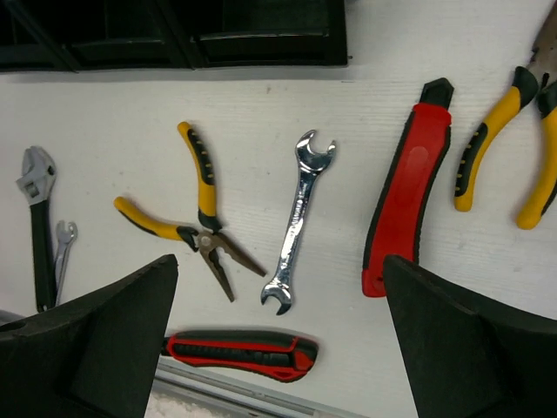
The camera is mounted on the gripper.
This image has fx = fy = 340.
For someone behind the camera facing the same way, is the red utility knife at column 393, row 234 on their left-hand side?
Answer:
no
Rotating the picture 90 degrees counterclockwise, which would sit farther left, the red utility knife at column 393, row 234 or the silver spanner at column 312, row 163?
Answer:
the silver spanner
